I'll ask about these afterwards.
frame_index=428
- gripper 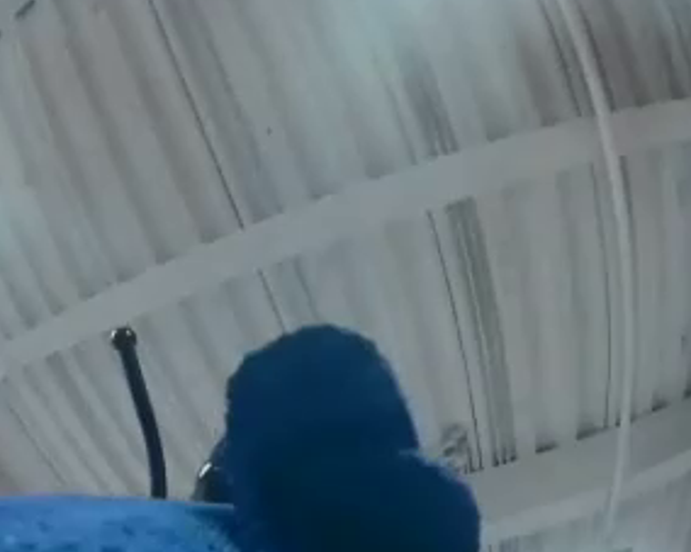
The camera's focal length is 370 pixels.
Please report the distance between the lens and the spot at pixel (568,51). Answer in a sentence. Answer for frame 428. That's 1.38 m.
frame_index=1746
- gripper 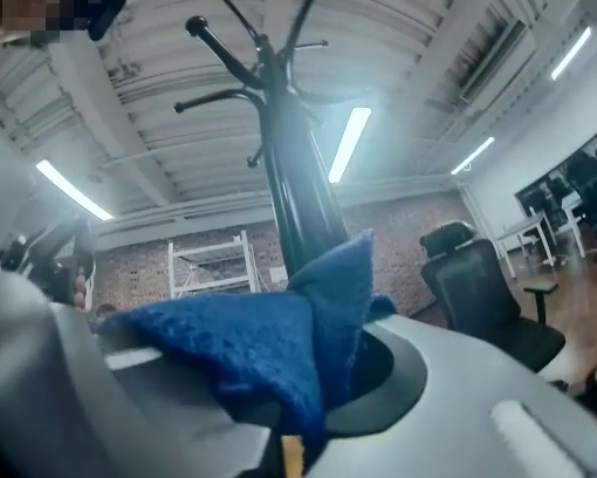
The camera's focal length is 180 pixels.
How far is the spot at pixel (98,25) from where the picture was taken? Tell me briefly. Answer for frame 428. Estimated at 1.31 m.
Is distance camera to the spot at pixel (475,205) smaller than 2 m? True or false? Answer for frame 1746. false
